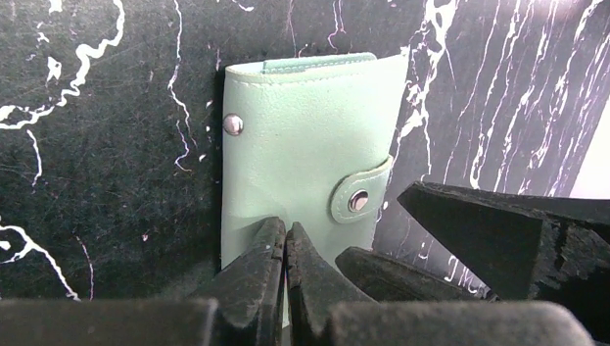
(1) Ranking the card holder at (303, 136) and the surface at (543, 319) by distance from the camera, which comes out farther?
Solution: The card holder at (303, 136)
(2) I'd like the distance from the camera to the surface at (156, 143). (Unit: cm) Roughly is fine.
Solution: Around 12 cm
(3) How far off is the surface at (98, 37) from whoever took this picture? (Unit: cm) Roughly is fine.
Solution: Around 10 cm
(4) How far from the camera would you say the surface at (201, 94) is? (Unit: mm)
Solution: Around 123 mm
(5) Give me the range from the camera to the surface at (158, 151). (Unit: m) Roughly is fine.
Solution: Around 0.12 m
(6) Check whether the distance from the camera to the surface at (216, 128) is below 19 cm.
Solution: Yes
